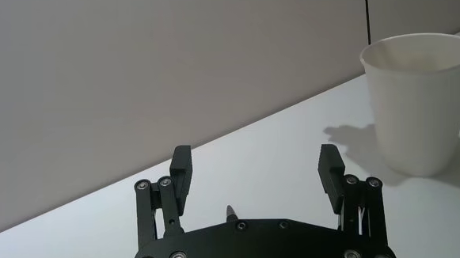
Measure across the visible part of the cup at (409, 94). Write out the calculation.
Real span: about 13.2 cm
Endpoints: (392, 169), (424, 33)
Span in the image = sqrt((424 - 392)^2 + (169 - 33)^2) = 140 px
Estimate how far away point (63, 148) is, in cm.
35.7
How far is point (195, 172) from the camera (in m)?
0.375
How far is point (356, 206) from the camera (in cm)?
13.3
